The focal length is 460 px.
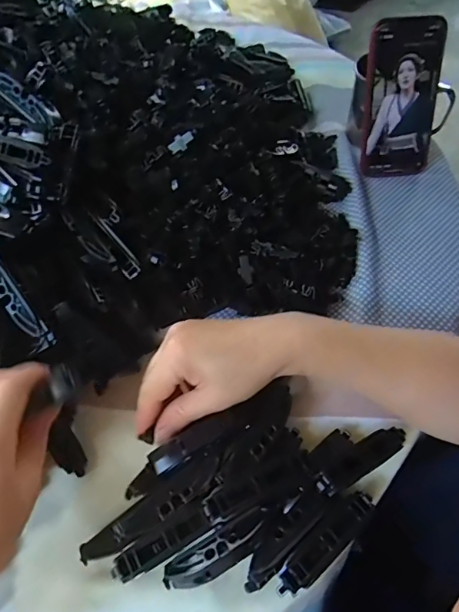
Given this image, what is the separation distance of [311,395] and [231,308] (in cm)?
10.9

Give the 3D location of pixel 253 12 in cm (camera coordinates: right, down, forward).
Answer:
(11.1, -137.0, 209.9)

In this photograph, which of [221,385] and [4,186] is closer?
[221,385]

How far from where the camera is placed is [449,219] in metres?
0.49

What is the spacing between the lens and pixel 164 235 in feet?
1.34

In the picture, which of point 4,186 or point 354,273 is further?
point 354,273

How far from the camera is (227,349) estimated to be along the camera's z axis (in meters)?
0.30

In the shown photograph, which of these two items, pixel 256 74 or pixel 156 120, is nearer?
pixel 156 120

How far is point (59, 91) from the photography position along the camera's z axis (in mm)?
431

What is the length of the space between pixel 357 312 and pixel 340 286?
0.03m

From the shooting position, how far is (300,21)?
205.3cm

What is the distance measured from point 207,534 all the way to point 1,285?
0.23m

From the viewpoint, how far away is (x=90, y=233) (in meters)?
0.39

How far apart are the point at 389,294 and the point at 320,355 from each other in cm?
14.4

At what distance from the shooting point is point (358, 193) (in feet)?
1.64

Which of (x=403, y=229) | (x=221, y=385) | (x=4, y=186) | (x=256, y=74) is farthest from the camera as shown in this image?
(x=256, y=74)

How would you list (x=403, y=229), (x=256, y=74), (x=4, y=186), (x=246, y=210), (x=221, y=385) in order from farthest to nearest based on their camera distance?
(x=256, y=74)
(x=403, y=229)
(x=246, y=210)
(x=4, y=186)
(x=221, y=385)

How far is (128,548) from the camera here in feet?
0.98

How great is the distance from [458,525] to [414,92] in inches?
16.99

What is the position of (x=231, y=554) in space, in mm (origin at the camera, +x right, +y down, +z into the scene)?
(1, 150, 284)

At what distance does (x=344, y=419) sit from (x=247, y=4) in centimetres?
230.0

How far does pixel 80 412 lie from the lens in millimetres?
369

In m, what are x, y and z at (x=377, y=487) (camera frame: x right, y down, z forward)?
(0.106, 0.130, 0.330)
